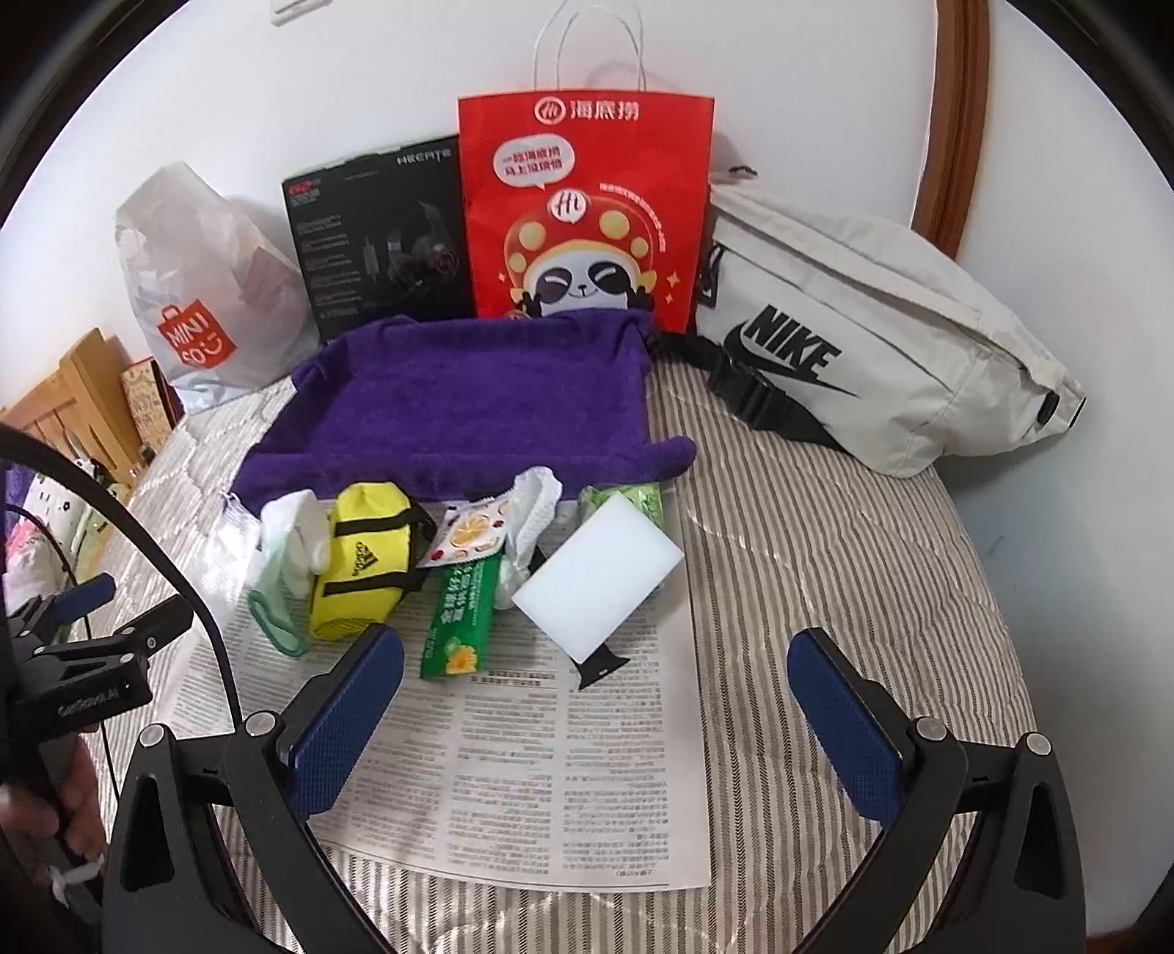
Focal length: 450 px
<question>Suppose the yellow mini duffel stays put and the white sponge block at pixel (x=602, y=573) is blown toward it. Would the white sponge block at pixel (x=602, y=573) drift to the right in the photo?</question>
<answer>no</answer>
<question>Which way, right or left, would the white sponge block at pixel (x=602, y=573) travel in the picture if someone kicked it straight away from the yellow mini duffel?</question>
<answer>right</answer>
